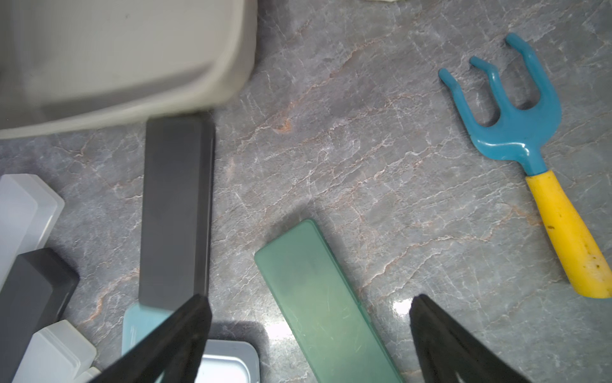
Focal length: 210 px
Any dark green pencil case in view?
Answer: Yes.
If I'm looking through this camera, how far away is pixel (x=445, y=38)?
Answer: 20.8 centimeters.
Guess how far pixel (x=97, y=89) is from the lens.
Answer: 26.2 centimeters.
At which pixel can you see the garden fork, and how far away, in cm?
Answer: (x=509, y=125), 19.2 centimeters
